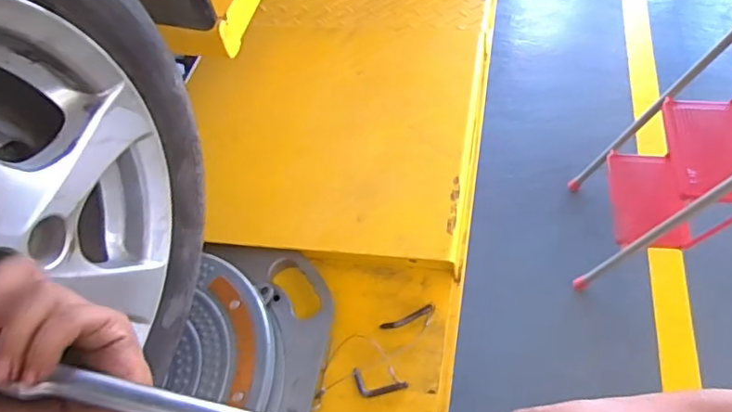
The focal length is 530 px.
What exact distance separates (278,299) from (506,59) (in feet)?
5.442

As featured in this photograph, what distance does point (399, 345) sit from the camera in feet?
2.169

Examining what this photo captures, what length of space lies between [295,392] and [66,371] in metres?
0.351

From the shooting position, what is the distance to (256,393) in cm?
63.4

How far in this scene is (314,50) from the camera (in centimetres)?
90.6

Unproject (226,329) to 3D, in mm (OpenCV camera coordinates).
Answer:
(-157, 144, 675)

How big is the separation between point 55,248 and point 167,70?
18.3 centimetres

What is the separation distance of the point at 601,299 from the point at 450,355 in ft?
3.064

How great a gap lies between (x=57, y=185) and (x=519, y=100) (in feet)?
6.028

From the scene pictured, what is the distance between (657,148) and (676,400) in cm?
159.4

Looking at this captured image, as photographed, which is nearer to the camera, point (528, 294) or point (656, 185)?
point (656, 185)

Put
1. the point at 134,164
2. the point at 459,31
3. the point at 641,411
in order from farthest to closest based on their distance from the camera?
the point at 459,31, the point at 134,164, the point at 641,411

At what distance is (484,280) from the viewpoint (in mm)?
1539

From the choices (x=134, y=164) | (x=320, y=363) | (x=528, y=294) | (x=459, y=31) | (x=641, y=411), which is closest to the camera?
(x=641, y=411)

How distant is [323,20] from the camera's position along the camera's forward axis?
941mm

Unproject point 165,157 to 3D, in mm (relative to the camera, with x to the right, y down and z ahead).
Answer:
(-188, -49, 552)

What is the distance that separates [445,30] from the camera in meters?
0.875

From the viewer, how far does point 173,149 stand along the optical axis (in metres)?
0.558

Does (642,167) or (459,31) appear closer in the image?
(459,31)

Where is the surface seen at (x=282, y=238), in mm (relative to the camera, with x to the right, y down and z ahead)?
(-100, 41, 714)

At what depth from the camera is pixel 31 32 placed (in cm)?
40.5

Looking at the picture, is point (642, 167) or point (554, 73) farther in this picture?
point (554, 73)

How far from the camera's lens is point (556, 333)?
4.538 feet
